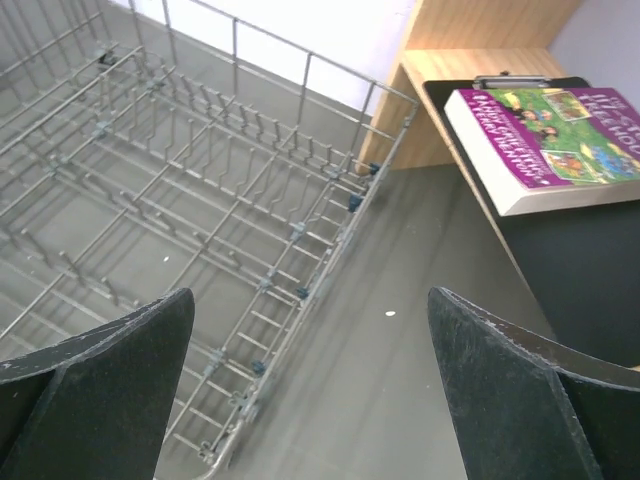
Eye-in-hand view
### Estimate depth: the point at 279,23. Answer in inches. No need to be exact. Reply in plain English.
The camera sees the point at 279,23 at a depth of 25 inches.

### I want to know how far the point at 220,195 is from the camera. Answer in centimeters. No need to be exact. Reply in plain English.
Along the camera's viewing axis, the point at 220,195 is 55 centimeters out.

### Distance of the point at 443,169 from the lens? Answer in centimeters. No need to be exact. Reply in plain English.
In this image, the depth of the point at 443,169 is roughly 65 centimeters.

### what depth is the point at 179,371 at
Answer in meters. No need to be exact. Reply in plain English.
The point at 179,371 has a depth from the camera of 0.13 meters.

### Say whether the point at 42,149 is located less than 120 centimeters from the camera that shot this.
Yes.

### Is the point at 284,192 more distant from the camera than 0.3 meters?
Yes.

